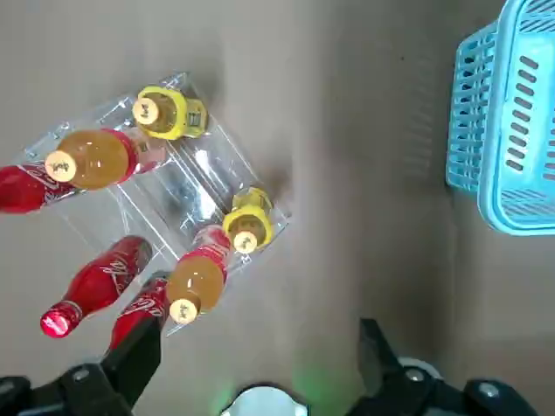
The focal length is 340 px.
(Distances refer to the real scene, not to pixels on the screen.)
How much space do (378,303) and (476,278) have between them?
203 mm

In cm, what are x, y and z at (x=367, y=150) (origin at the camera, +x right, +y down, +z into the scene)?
(16.1, -10.2, 60.7)

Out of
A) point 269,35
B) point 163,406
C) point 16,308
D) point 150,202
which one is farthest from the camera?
point 163,406

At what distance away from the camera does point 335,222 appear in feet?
2.09

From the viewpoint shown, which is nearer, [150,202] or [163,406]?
[150,202]

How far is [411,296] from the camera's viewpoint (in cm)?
67.4

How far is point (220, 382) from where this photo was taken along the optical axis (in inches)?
27.99

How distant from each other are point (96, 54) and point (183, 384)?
25.80 inches

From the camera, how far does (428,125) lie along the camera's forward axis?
1.965ft

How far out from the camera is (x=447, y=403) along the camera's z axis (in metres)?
0.09

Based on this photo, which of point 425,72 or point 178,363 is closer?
point 425,72

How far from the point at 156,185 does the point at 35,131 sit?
222 mm

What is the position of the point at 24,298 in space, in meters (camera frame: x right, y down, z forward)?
(-0.493, 0.177, 0.655)

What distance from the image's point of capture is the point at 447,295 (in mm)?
675

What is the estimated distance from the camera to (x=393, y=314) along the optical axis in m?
0.68

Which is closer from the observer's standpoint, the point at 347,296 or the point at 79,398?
the point at 79,398

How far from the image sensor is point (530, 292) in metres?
0.68

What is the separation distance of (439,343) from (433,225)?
264mm

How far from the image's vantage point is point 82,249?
636 millimetres

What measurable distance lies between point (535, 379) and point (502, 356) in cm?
10.2

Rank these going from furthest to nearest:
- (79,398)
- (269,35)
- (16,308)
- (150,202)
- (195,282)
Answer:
1. (16,308)
2. (150,202)
3. (269,35)
4. (195,282)
5. (79,398)

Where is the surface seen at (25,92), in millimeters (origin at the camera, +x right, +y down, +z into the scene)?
(-424, -195, 572)

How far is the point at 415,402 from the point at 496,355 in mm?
809
